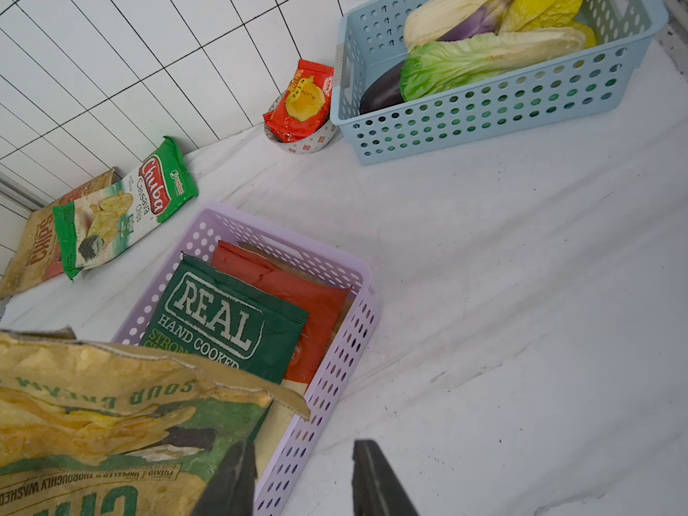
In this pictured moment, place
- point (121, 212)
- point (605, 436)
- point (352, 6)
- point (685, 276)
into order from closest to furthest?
point (605, 436), point (685, 276), point (352, 6), point (121, 212)

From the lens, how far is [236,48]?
0.53 metres

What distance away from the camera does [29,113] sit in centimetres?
59.2

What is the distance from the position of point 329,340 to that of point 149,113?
549mm

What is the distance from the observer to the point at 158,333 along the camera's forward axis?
363mm

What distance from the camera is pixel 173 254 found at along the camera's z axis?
411mm

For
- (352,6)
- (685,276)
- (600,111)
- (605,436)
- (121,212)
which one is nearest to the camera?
(605,436)

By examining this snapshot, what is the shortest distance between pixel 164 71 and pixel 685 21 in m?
0.67

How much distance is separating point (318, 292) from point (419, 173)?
0.644ft

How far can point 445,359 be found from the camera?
337 millimetres

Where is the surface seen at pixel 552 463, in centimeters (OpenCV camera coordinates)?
(15.3, 14.3, 28.1)

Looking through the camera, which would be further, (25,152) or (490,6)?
(25,152)

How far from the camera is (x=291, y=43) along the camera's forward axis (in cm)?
52.7

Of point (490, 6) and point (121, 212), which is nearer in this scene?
point (490, 6)

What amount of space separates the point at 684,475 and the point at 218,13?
0.66 meters

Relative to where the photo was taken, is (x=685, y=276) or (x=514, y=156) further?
(x=514, y=156)

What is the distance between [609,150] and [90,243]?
2.539 feet

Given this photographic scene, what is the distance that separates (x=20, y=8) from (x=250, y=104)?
0.35 meters

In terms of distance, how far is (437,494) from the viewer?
293mm

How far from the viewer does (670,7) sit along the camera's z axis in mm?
433

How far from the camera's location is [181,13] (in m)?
0.48

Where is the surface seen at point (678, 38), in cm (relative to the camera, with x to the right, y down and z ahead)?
(34.6, -21.4, 41.3)

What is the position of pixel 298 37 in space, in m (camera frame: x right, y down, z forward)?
(-0.072, -0.308, 0.522)
